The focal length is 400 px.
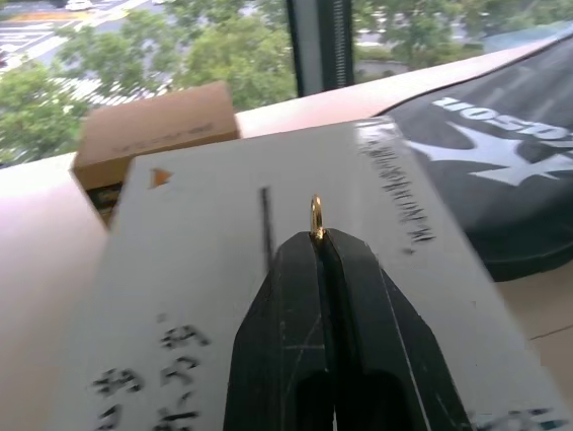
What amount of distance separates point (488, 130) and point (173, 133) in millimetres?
271

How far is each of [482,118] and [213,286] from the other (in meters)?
0.336

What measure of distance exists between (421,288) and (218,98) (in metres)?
0.275

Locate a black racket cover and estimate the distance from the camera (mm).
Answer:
(504,170), 310 mm

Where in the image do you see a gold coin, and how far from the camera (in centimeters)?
(316, 217), 11.1 centimeters

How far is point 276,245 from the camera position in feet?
0.437

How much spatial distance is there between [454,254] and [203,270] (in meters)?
0.079

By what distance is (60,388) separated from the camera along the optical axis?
0.107m

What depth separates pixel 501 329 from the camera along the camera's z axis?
0.103 m

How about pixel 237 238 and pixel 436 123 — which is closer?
pixel 237 238

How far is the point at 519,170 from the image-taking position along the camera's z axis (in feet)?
1.011

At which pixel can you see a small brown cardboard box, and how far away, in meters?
(156, 132), 0.320 meters

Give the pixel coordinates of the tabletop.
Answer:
[19,271]

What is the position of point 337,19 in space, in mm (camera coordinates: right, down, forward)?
(92, -352, 716)

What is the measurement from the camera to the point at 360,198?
0.480ft

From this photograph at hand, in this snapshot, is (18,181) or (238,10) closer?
(18,181)

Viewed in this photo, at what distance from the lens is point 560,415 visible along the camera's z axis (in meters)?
0.085

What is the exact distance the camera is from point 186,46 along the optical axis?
3.145 feet

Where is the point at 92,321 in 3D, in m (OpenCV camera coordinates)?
(-0.061, 0.033, 0.122)

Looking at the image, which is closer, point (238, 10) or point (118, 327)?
point (118, 327)

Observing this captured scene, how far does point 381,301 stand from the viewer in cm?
6.9

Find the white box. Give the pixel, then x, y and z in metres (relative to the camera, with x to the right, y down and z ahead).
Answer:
[200,311], at (-0.025, 0.029, 0.118)
